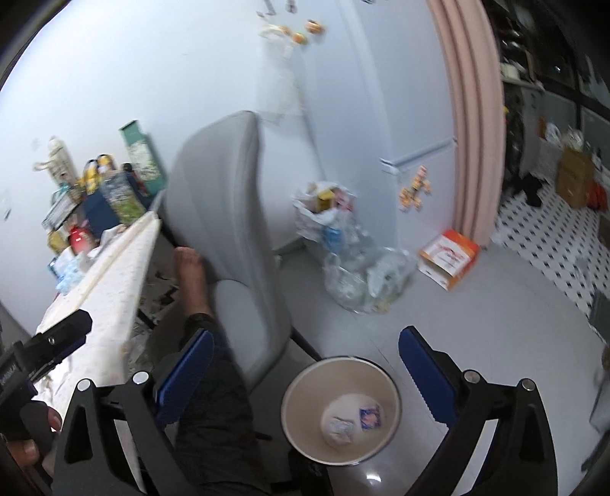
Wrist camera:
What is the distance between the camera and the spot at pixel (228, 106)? 84.1 cm
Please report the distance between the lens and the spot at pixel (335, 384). 52.8 cm
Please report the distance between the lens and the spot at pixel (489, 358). 63.8 cm
